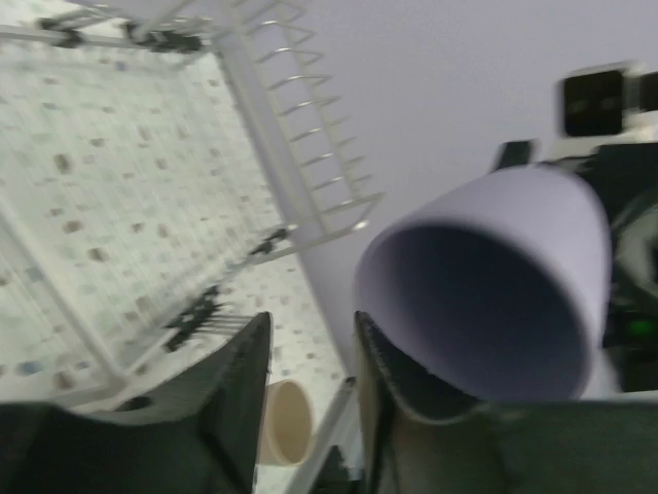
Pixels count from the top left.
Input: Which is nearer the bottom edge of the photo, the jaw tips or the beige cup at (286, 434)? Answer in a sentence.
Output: The beige cup at (286, 434) is nearer the bottom of the photo than the jaw tips.
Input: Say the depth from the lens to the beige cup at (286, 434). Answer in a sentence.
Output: Seen from the camera, the beige cup at (286, 434) lies at a depth of 0.459 m.
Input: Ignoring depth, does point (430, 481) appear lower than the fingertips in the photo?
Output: Yes.
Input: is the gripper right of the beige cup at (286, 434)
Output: Yes
